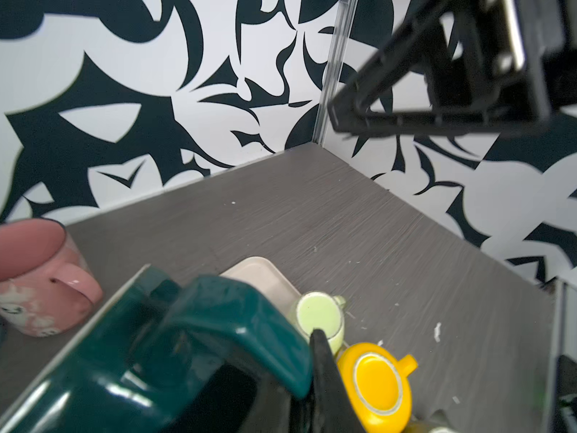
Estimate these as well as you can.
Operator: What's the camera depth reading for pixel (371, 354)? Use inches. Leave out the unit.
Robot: 10.5
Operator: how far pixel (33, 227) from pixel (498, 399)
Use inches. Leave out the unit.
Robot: 25.7
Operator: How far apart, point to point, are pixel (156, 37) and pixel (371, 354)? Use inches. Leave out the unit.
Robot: 22.2
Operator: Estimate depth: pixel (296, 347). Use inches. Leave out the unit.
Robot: 2.8
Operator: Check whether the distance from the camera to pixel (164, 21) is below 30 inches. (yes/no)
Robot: yes
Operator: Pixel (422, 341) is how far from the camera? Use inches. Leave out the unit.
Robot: 15.3
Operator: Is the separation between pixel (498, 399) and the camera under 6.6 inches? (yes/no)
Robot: no
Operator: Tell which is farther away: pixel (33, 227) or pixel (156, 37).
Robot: pixel (156, 37)
